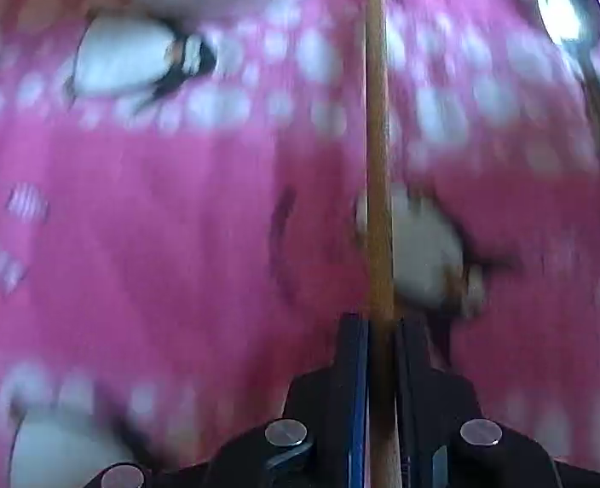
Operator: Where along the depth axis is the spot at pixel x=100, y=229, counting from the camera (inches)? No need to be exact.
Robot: 6 in
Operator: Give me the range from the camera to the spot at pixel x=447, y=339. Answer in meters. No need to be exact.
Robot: 0.14 m
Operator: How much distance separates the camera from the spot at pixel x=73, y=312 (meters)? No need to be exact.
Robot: 0.13 m
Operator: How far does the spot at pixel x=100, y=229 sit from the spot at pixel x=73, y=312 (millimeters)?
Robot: 24 mm
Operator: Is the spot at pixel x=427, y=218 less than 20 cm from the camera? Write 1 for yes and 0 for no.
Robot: 1
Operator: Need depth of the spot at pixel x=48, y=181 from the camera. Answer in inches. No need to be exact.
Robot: 6 in
